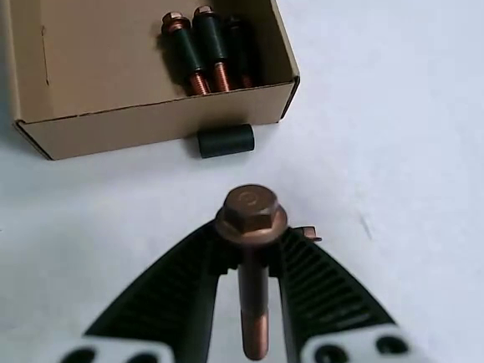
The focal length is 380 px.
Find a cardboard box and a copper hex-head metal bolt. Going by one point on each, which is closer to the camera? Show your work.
Cardboard box: at (94, 88), depth: about 31.7 cm
Copper hex-head metal bolt: at (252, 220), depth: about 11.7 cm
Depths: 11.7 < 31.7
Closer: copper hex-head metal bolt
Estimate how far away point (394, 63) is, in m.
0.356
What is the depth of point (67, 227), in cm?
26.5
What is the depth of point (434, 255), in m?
0.287
